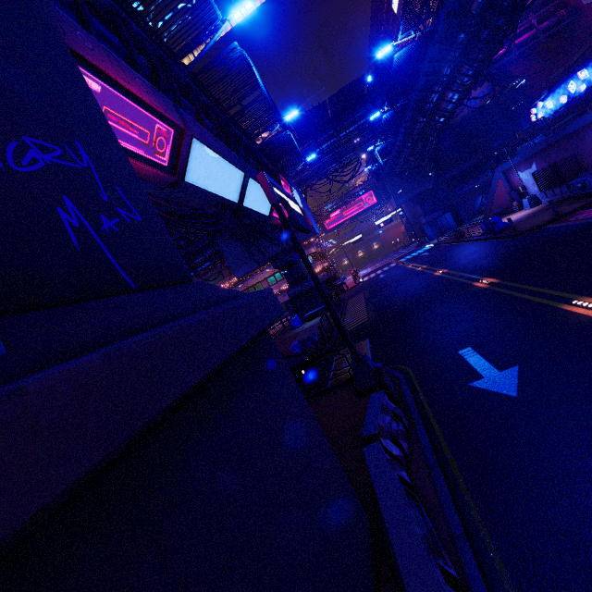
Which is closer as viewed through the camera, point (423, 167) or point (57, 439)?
point (57, 439)

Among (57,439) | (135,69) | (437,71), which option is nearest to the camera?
(57,439)

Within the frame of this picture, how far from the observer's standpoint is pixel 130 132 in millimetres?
7066

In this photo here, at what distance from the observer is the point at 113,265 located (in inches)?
113

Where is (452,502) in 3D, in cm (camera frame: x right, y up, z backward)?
(223, -294, -421)

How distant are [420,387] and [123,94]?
32.9 ft

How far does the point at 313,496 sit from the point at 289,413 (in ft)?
3.00

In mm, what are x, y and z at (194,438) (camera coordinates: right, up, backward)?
(-753, -1062, -2199)

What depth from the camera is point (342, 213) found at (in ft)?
216

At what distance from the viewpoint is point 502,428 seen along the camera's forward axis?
525 centimetres

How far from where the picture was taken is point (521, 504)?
3928mm

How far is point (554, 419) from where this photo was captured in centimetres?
490

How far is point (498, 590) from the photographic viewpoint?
3227 mm

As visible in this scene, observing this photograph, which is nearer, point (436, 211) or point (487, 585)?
point (487, 585)

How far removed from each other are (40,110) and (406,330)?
12681mm

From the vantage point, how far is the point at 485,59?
57.4 feet

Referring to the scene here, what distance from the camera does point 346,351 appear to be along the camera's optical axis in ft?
47.1

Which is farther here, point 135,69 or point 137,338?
point 135,69

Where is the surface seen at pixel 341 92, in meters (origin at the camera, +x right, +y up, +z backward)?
(4.72, 20.94, -30.53)

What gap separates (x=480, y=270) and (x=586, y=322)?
9.72 meters

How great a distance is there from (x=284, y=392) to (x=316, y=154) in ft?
123

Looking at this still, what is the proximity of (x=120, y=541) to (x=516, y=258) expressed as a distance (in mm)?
17985

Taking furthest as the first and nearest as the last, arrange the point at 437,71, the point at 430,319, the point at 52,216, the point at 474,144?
the point at 474,144 → the point at 437,71 → the point at 430,319 → the point at 52,216
